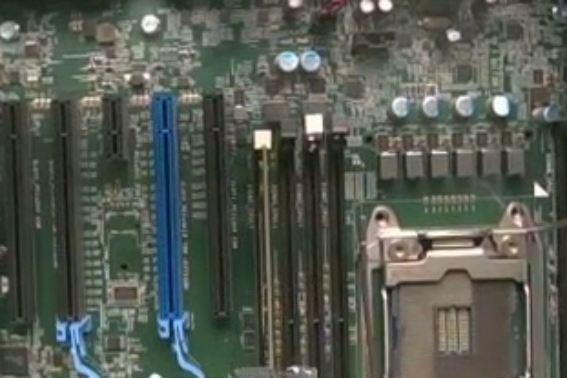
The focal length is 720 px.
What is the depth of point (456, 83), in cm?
29.8
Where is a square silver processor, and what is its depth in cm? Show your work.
Position in the image: (456, 364)
Opposite edges: (361, 329), (545, 326)
Apparent size = sqrt((545 - 361)**2 + (329 - 326)**2) = 184 px
Physical size ~ 7.7 cm
Depth = focal length * physical size / apparent size = 720 * 7.7 / 184 = 30.1 cm
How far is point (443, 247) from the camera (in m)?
0.294
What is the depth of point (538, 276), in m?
0.297
